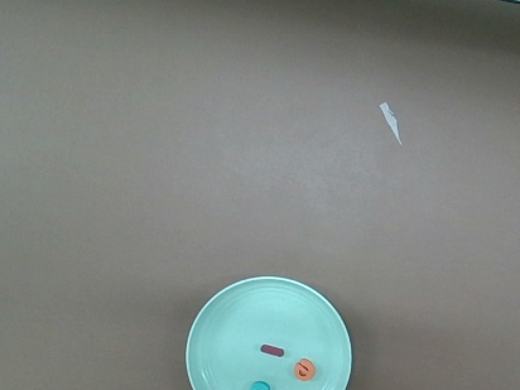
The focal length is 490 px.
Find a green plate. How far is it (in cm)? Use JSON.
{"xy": [274, 311], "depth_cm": 59.9}
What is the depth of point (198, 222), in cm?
59.4
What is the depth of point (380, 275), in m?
0.603
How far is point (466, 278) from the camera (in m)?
0.605
